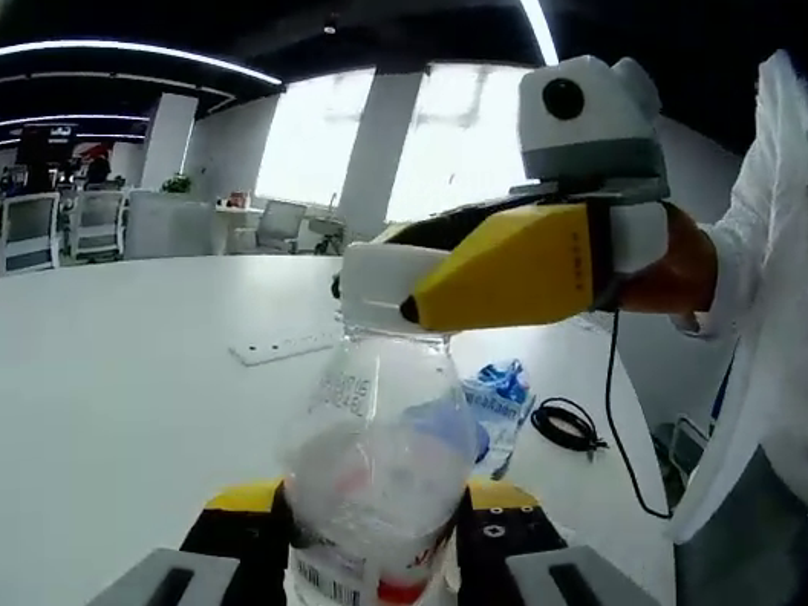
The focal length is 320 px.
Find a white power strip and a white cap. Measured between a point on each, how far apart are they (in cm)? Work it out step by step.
White power strip: at (251, 351), depth ≈ 42.0 cm
White cap: at (381, 274), depth ≈ 7.7 cm
Offset in the image plane ≈ 17.0 cm
Depth offset = 42.0 - 7.7 = 34.3 cm
Total distance = √(offset in the image plane² + depth offset²) = √(17.0² + 34.3²) = 38.3 cm
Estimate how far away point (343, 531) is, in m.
0.08
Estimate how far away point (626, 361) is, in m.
1.95
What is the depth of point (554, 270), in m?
0.06
